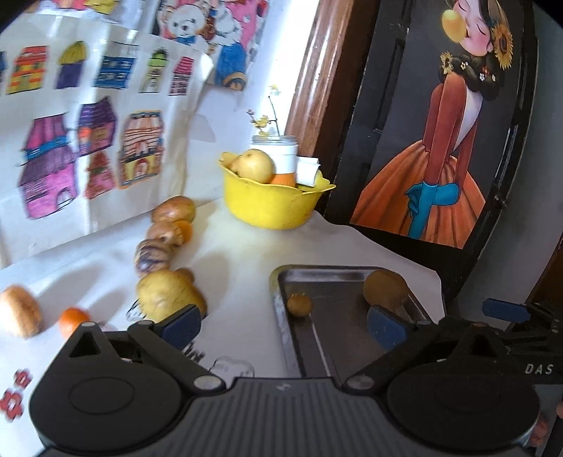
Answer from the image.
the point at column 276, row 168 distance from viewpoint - 41 cm.
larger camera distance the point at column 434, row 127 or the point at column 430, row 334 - The point at column 434, row 127.
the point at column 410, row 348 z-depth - 7 cm.
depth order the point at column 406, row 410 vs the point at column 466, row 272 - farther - The point at column 466, row 272.
